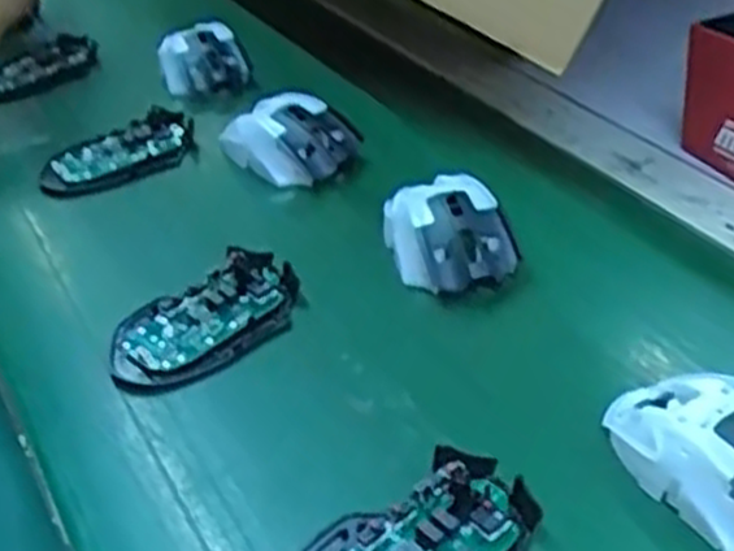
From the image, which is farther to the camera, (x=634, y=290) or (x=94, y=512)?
(x=634, y=290)

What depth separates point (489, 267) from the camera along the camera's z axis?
563 mm

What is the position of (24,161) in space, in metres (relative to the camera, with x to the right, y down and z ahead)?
(-0.249, -0.082, 0.719)

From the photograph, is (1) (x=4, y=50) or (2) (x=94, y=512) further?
(1) (x=4, y=50)

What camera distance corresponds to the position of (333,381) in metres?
0.51

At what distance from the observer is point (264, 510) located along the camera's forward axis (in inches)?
17.91

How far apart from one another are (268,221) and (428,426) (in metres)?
0.22

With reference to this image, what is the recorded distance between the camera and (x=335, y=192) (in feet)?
2.18

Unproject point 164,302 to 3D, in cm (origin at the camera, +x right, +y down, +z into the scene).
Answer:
(-11.5, 1.5, 56.5)

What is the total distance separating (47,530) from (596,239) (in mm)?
351

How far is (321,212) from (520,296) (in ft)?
0.51

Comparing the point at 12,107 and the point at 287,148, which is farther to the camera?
the point at 12,107

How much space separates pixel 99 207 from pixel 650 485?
1.317 ft

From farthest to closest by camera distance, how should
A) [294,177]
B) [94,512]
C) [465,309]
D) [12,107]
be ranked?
[12,107]
[294,177]
[465,309]
[94,512]

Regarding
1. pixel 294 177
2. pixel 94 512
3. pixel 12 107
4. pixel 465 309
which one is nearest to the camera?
pixel 94 512

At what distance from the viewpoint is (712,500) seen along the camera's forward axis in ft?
1.38

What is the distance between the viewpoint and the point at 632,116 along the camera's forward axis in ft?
2.39

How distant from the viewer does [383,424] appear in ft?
1.60

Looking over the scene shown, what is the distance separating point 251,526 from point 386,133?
0.34 m

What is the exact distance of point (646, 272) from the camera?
57.3 centimetres

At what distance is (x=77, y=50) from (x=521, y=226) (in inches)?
17.60

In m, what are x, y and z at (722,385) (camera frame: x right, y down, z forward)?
(0.161, 0.050, 0.455)

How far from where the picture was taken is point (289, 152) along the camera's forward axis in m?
0.67
